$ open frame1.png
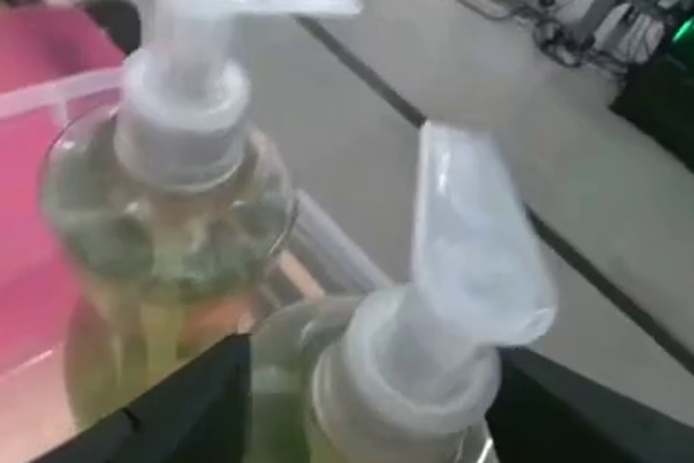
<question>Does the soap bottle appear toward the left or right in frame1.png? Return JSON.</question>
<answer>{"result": "left"}</answer>
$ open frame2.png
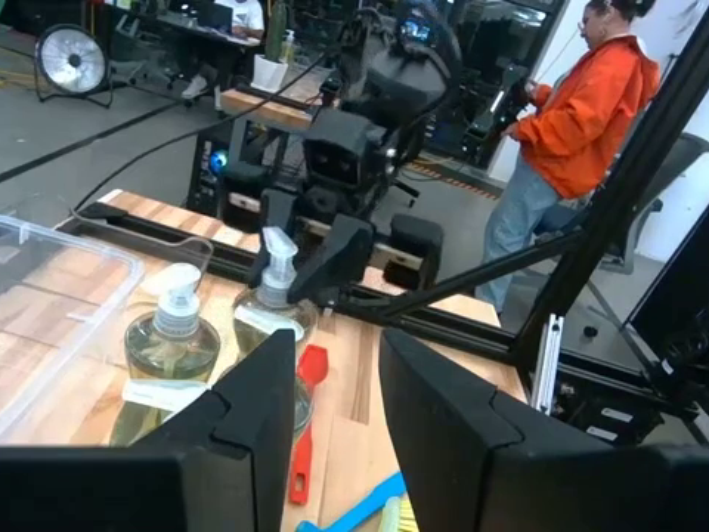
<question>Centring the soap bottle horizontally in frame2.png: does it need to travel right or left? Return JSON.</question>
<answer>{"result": "right"}</answer>
